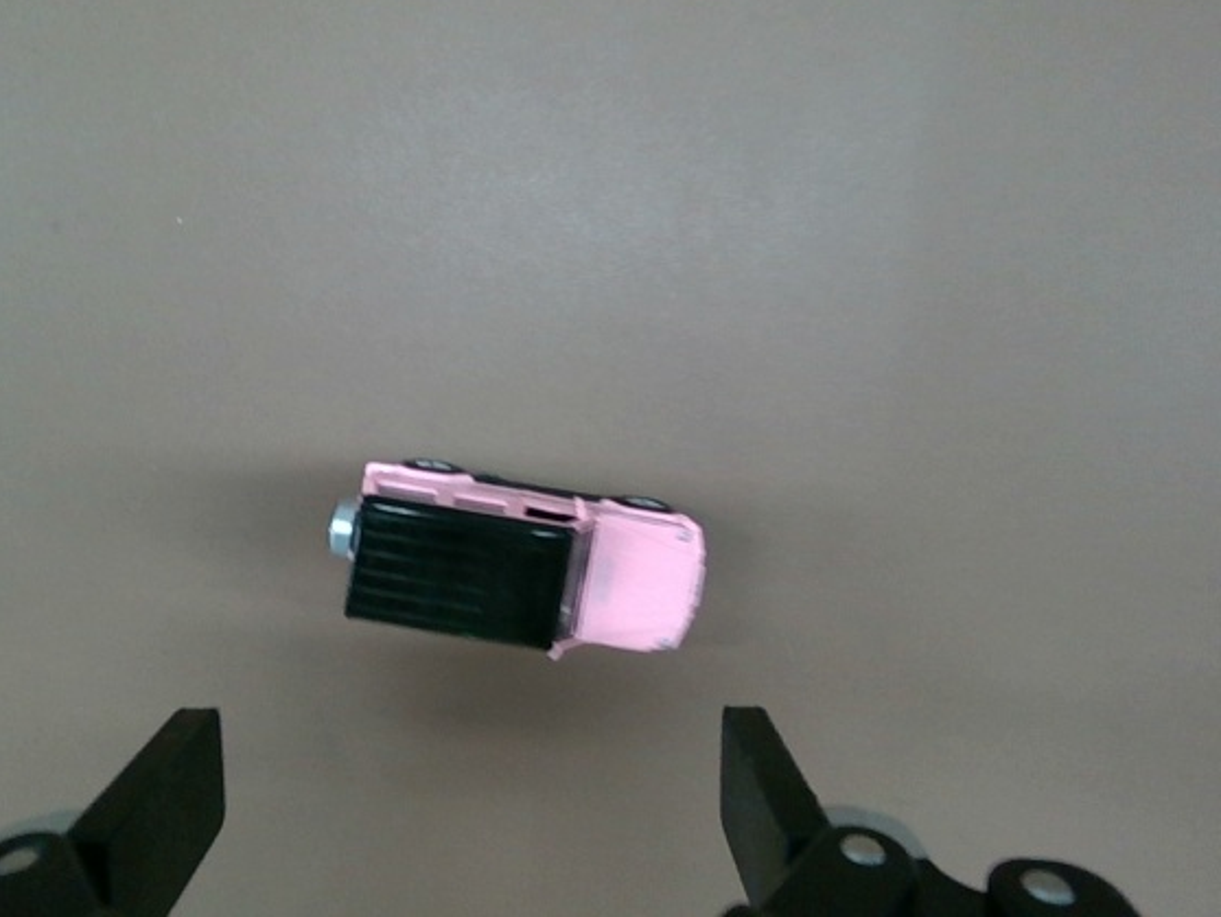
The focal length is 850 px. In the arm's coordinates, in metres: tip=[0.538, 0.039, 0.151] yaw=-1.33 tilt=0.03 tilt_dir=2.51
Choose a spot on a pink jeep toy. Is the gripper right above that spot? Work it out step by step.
Pink jeep toy: at (460, 554)
Spot straight below the gripper: (503, 555)
Gap right in the picture ~ -0.013 m
Gap up in the picture ~ 0.000 m
Picture right, in the arm's axes = (cos(yaw), sin(yaw)) = (cos(-1.33), sin(-1.33)) = (0.238, -0.971)
Picture up, in the arm's axes = (-sin(yaw), cos(yaw)) = (0.971, 0.238)
Move = gap right * picture right + gap up * picture up = -0.013 * (0.238, -0.971) + 0.000 * (0.971, 0.238) = (-0.003, 0.013) m
New position = tip + move = (0.538, 0.039) + (-0.003, 0.013) = (0.535, 0.052) m
Distance to move = sqrt((-0.003)**2 + 0.013**2) = 0.013 m
Lined up (within 0.02 m)? 0.013 < 0.02, so yes
